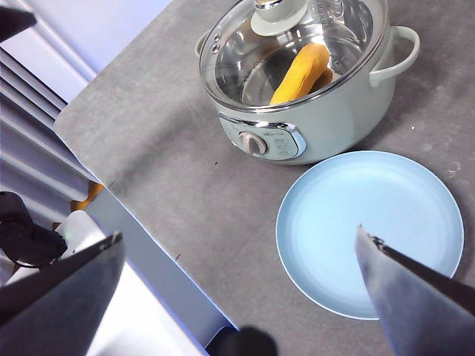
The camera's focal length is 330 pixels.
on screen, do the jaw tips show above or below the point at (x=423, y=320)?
above
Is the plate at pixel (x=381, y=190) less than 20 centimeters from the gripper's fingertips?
nope
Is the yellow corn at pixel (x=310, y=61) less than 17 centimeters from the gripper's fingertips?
nope
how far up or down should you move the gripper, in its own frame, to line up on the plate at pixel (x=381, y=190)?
down: 9.3 centimeters
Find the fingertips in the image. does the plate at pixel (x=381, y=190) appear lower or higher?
higher
